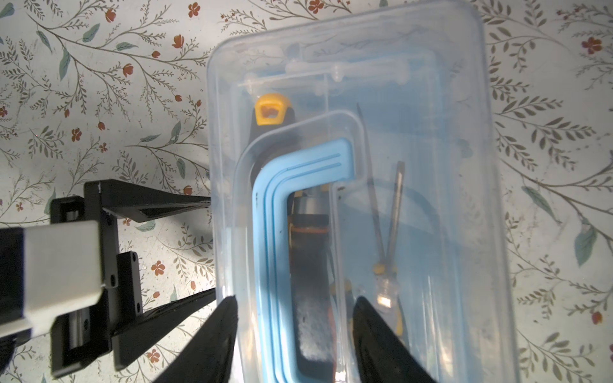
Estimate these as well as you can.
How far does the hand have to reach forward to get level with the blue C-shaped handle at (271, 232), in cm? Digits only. 2.7
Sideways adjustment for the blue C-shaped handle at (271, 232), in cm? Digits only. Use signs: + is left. 1.1
